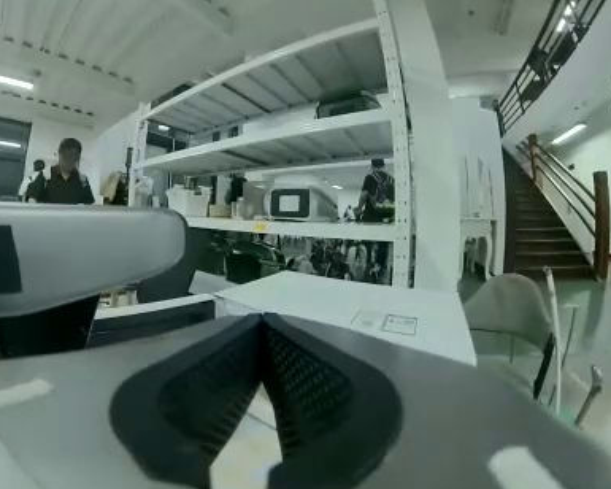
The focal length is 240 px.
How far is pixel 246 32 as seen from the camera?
62.39 inches

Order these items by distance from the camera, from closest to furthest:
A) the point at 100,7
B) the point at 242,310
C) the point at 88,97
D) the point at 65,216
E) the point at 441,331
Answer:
the point at 65,216
the point at 441,331
the point at 242,310
the point at 100,7
the point at 88,97

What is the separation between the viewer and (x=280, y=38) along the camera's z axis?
156.8 centimetres

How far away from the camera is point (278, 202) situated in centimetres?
119.0

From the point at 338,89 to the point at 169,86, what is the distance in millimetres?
2413

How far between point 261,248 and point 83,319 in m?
1.304

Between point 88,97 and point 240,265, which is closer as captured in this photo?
point 240,265

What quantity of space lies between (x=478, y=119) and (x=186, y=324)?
3701mm

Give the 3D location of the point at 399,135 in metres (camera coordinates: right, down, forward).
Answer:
(0.328, -0.355, 0.743)

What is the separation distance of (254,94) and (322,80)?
0.456 meters

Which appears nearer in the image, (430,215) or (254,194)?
(430,215)

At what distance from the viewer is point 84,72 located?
171.7cm

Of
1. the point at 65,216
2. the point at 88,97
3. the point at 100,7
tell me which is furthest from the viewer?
the point at 88,97

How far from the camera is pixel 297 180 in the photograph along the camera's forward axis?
1122 millimetres

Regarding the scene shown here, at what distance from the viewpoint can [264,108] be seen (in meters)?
1.539

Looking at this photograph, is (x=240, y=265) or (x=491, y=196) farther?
(x=491, y=196)

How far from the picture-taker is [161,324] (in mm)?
349

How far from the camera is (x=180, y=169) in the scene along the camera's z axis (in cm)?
168.3

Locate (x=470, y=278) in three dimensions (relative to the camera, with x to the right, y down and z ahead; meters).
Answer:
(1.986, 0.466, 2.711)

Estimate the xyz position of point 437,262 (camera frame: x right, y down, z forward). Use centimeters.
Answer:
(62.9, 10.2, 111.4)

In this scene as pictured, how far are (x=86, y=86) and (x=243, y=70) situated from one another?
3.366 metres

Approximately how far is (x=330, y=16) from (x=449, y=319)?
211.7 cm

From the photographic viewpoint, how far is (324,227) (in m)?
0.903
